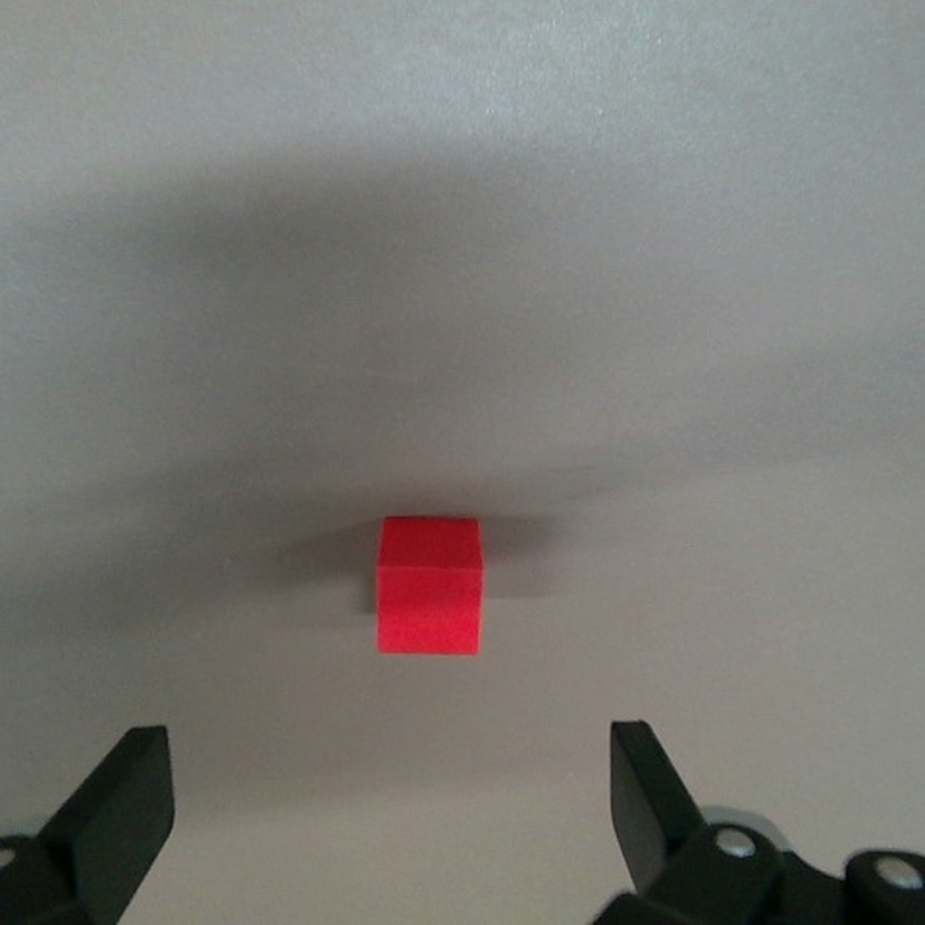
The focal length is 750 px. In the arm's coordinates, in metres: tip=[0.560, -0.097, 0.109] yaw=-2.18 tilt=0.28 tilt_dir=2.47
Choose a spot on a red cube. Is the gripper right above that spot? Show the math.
Red cube: pixel (428, 584)
Spot straight below the gripper: (412, 518)
Error right in the image ≈ 0.006 m
Error up in the image ≈ -0.012 m
Image right, in the arm's axes = (cos(yaw), sin(yaw)) = (cos(-2.18), sin(-2.18)) = (-0.572, -0.820)
Image up, in the arm's axes = (-sin(yaw), cos(yaw)) = (0.820, -0.572)
Move = error right × image right + error up × image up = 0.006 × (-0.572, -0.820) + (-0.012) × (0.820, -0.572) = (-0.013, 0.002) m
Target = tip + move = (0.560, -0.097) + (-0.013, 0.002) = (0.547, -0.095) m
Distance to move = √((-0.013)² + 0.002²) = 0.013 m
Lined up (within 0.02 m)? 0.013 < 0.02, so yes
